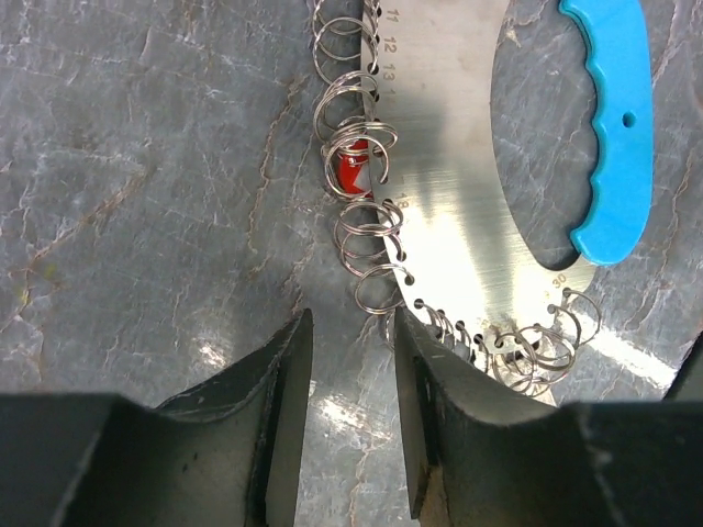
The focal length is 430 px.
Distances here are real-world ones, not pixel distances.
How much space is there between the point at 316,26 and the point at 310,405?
0.139m

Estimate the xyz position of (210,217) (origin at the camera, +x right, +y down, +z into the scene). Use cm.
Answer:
(-5.2, -1.7, 15.1)

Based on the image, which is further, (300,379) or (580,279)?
(580,279)

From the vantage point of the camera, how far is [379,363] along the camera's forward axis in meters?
0.168

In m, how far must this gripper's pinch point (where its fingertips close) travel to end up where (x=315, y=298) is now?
0.019

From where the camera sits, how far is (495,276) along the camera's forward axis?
0.169 metres

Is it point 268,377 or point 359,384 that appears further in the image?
point 359,384

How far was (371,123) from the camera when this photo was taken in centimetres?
15.4

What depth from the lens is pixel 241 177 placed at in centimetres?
15.1

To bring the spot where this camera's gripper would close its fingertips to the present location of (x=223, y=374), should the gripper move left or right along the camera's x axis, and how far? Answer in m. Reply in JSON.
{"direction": "left", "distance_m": 0.027}

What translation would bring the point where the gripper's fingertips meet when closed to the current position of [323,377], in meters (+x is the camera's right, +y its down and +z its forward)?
(-0.012, 0.024, 0.015)

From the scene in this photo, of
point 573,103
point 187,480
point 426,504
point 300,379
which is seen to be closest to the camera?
point 187,480

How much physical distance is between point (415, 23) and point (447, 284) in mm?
96

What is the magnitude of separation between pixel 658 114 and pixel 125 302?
0.735ft

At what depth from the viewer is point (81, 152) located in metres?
0.141

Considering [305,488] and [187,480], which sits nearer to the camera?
[187,480]

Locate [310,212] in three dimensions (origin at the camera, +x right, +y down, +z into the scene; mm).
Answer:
(-17, -19, 157)

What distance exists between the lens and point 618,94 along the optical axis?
0.565 feet

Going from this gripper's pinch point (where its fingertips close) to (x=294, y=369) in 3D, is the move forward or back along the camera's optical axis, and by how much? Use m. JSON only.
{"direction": "back", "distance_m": 0.046}

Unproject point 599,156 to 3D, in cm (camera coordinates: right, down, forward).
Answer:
(9.9, -4.5, 17.6)

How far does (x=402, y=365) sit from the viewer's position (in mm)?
121

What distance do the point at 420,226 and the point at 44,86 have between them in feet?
0.437

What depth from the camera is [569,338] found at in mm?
183

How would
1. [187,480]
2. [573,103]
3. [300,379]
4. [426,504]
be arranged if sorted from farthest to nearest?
[573,103]
[300,379]
[426,504]
[187,480]

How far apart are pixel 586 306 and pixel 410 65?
12.3 centimetres

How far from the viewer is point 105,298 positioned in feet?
0.482

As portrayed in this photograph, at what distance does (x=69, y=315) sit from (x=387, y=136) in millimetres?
126
